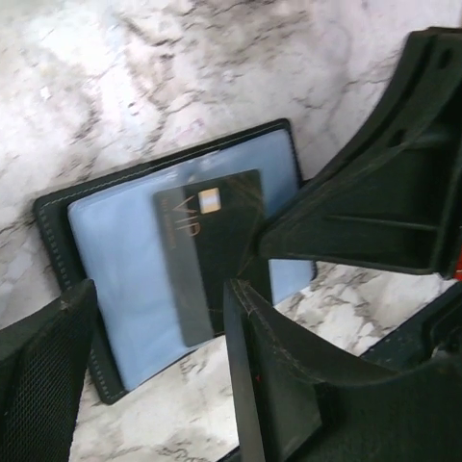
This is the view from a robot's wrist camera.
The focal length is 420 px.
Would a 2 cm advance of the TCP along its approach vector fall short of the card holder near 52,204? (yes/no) Yes
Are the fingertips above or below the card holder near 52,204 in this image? The fingertips appear below the card holder near 52,204 in the image.
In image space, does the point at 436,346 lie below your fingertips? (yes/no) Yes.
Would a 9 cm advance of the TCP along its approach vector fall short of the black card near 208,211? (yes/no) No
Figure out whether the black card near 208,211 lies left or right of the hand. Right, no doubt.
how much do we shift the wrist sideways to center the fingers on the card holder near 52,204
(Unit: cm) I'd say 4 cm to the left.
